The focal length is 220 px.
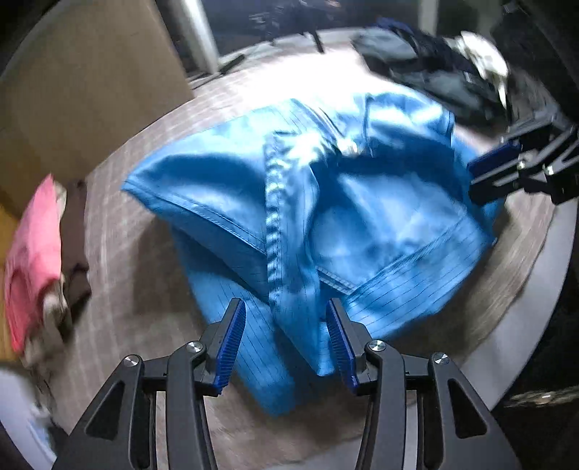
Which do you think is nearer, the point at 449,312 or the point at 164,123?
the point at 449,312

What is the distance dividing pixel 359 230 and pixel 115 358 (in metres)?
0.293

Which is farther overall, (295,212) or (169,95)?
(169,95)

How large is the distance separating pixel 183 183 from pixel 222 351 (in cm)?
13.5

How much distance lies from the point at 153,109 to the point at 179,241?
35.5 centimetres

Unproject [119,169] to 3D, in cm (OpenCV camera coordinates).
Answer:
(-30.8, -13.7, 31.1)

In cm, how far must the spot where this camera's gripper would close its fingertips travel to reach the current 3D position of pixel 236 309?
3.6

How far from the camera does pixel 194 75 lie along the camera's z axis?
0.418 meters

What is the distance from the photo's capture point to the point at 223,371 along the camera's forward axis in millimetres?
68

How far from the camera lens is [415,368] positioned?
0.197ft

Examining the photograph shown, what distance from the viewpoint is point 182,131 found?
1.017ft

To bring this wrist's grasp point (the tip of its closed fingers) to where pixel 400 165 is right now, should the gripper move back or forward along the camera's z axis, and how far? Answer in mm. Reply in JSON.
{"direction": "forward", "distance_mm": 45}

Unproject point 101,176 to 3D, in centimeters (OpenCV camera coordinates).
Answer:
(-37.1, -13.5, 31.9)

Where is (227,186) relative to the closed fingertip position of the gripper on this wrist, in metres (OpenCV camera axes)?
(-0.043, -0.077, 0.027)

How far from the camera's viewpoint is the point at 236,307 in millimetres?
105

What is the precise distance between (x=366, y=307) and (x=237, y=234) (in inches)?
3.83

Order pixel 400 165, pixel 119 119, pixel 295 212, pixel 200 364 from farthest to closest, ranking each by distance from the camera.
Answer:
pixel 119 119
pixel 400 165
pixel 295 212
pixel 200 364

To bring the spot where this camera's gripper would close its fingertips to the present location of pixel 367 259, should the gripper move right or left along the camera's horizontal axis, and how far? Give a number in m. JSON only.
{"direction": "right", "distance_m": 0.057}

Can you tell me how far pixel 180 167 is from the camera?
157 mm

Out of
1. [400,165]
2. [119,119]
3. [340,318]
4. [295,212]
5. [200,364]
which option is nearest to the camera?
[200,364]

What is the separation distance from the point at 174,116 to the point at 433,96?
18.26 inches

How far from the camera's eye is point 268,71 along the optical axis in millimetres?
360

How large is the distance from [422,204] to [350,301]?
0.357 ft

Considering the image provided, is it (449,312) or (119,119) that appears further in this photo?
(119,119)

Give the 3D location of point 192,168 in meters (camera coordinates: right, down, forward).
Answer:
(-0.073, -0.059, 0.158)

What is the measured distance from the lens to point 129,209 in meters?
0.262

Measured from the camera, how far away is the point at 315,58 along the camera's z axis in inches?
14.62
